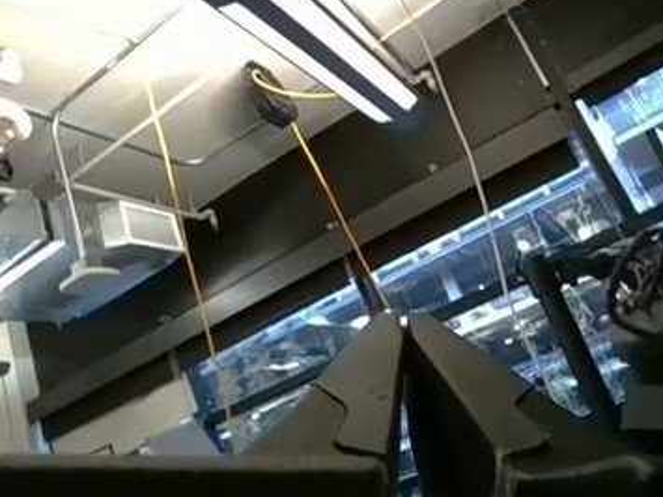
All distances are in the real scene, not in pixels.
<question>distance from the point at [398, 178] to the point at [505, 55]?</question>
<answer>0.79 m.</answer>
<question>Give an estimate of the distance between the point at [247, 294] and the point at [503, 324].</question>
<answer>1.41 m.</answer>
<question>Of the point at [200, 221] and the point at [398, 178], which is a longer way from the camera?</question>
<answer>The point at [200, 221].</answer>
